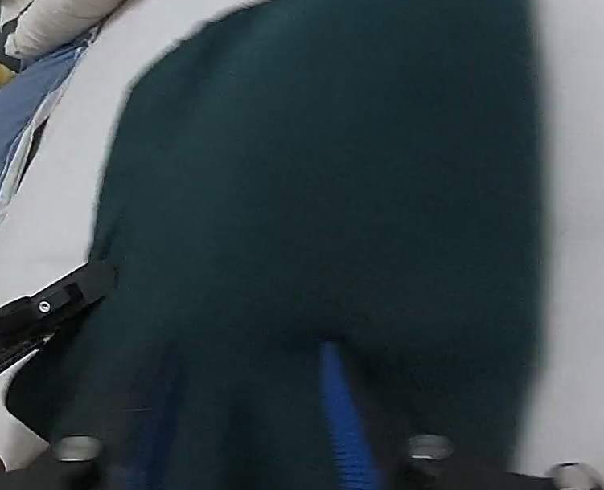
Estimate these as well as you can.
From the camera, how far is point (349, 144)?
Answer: Close to 6.2 in.
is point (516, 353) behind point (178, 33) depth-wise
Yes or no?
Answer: no
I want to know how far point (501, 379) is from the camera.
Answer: It's 4.4 in away.
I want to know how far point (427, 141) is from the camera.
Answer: It's 5.6 in away.
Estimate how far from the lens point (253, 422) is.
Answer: Roughly 5.9 in from the viewpoint.
